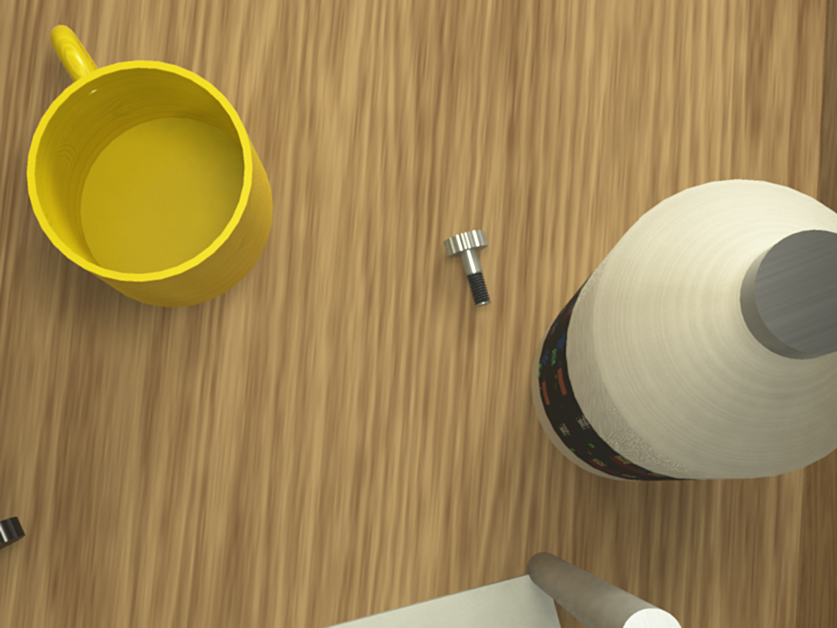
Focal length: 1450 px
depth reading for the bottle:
15 inches.
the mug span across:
4 inches.
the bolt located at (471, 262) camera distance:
26 inches.
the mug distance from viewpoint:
26 inches.
